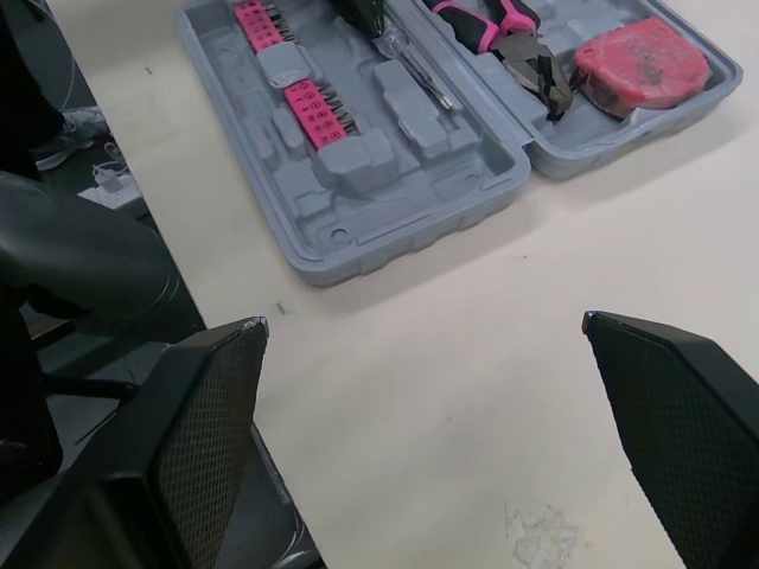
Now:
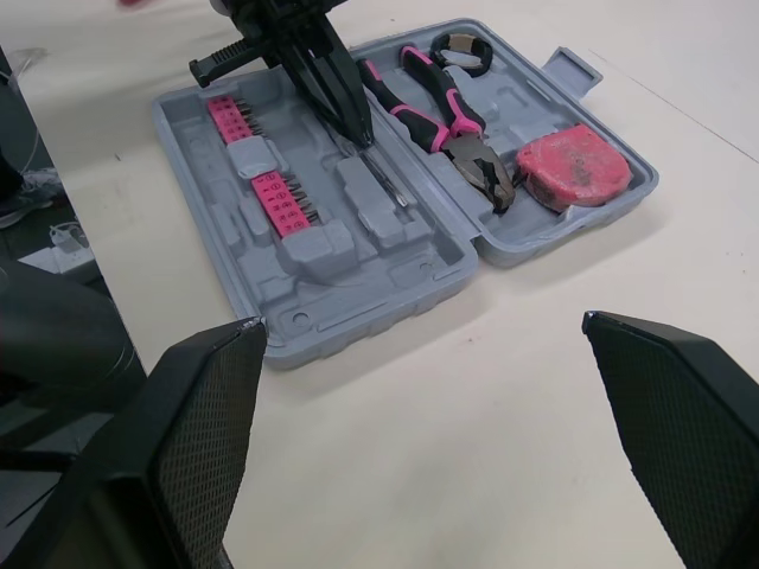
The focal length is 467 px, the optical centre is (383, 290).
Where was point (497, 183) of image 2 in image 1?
[553, 84]
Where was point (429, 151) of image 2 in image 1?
[477, 51]
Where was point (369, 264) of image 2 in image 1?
[411, 177]
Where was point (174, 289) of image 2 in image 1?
[210, 207]
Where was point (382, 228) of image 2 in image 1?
[424, 136]
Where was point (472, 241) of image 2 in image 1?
[524, 147]
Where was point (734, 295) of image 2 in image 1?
out of view
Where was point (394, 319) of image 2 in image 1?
[438, 233]
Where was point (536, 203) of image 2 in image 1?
[596, 109]
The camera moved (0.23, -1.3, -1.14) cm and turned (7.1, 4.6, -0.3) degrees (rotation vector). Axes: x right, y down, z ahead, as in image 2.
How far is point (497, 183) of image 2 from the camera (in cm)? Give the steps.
Match in image 1: (553, 84)
Lens distortion: small
Corrected for the turn = (553, 84) rotated by (-7.1, -4.6, 0.3) degrees = (506, 155)
Shift in y = 155 − 183 = -28 px
Pixels from centre = 155 − 290 = -135 px
Depth = (focal length × move down − pixels from centre × move ahead) ÷ shift = (467 × (-1.3) − (-135) × (-1.14)) ÷ (-28) = (-607.1 − 153.9) ÷ (-28) = -761 ÷ (-28) = 27.2 cm
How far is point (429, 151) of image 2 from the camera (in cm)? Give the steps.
Match in image 1: (477, 51)
Lens distortion: small
Corrected for the turn = (477, 51) rotated by (-7.1, -4.6, 0.3) degrees = (436, 123)
Shift in y = 123 − 151 = -28 px
Pixels from centre = 123 − 290 = -167 px
Depth = (focal length × move down − pixels from centre × move ahead) ÷ shift = (467 × (-1.3) − (-167) × (-1.14)) ÷ (-28) = (-607.1 − 190.38) ÷ (-28) = -797.48 ÷ (-28) = 28.5 cm
